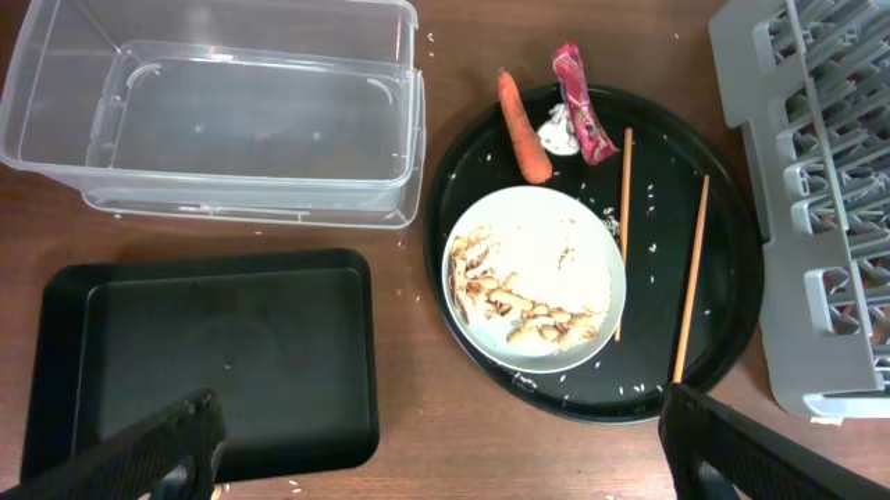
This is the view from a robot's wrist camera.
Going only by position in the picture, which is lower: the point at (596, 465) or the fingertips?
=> The point at (596, 465)
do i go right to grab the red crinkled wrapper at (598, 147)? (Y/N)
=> Y
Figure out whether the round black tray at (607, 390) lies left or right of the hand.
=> Right
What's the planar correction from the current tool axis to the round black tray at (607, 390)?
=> 15.8 centimetres right and 24.5 centimetres down
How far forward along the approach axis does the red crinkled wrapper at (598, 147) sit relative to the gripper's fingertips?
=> 41.4 centimetres
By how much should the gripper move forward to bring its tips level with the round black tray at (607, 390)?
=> 26.6 centimetres
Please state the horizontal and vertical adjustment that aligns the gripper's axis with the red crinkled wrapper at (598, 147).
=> 16.4 centimetres right and 4.1 centimetres down
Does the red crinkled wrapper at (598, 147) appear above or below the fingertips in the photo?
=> Above
